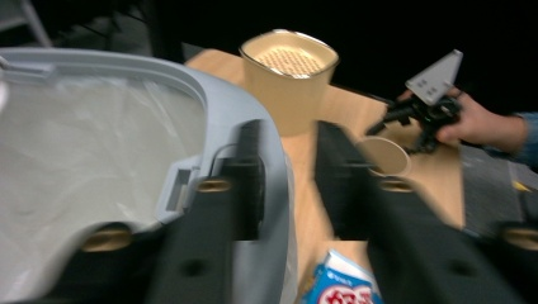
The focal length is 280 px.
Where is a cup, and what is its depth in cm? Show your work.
Location: (289, 62)
Endpoints: (244, 66), (323, 96)
Apparent size = sqrt((323 - 244)^2 + (96 - 66)^2) = 85 px
Physical size ≈ 14.1 cm
Distance from the camera = focal length * physical size / apparent size = 280 * 14.1 / 85 = 46.4 cm
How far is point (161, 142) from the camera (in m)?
0.190
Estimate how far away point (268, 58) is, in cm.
46.9
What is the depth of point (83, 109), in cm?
18.0
